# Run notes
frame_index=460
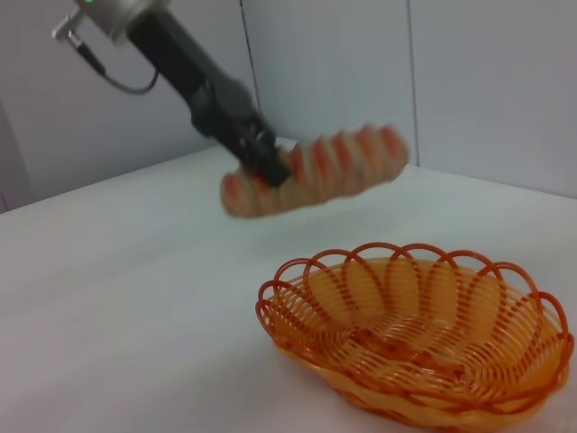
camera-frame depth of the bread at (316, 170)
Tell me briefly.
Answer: Around 42.2 centimetres.
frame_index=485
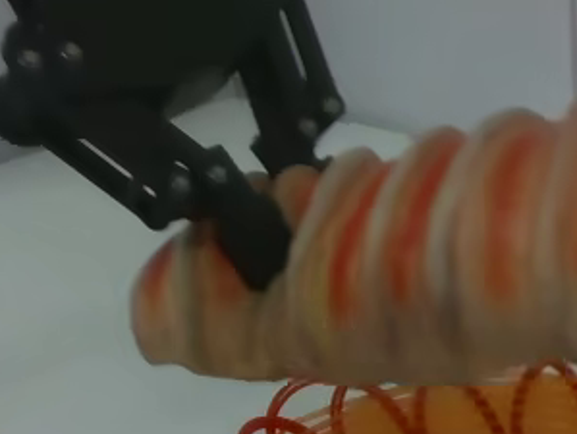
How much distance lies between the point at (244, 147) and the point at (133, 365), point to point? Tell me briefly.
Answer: Best guess: 35.2 centimetres.
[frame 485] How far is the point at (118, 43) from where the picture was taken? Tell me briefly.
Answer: Close to 26.9 centimetres.
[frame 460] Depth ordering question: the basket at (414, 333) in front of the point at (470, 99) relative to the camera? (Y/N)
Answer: Y
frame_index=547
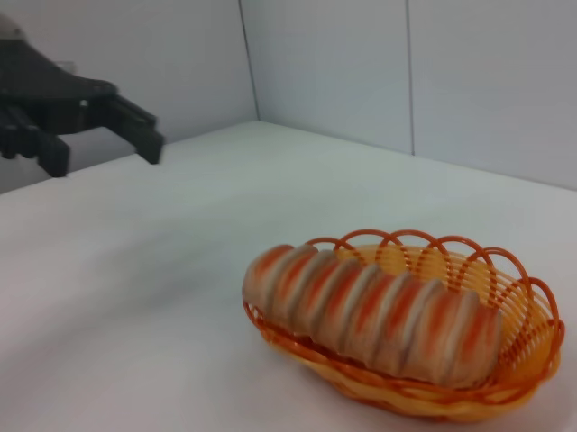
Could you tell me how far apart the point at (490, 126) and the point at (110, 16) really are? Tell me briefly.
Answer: Just about 61.5 centimetres.
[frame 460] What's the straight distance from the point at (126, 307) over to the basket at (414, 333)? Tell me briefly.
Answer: About 25.5 centimetres.
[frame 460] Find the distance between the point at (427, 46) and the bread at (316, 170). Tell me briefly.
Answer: Looks like 27.8 centimetres.
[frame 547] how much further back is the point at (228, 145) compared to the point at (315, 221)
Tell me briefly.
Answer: by 33.6 centimetres
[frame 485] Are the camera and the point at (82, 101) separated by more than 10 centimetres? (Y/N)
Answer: Y
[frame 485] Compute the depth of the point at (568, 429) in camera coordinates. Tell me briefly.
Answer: About 37.6 centimetres from the camera.
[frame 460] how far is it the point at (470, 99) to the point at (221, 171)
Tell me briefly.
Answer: It's about 39.6 centimetres.
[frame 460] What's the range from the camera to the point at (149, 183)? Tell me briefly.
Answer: Depth: 83.8 centimetres.
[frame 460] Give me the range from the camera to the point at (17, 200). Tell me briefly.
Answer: It's about 92.0 centimetres away.
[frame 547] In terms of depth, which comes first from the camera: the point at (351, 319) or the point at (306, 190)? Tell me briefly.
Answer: The point at (351, 319) is closer.
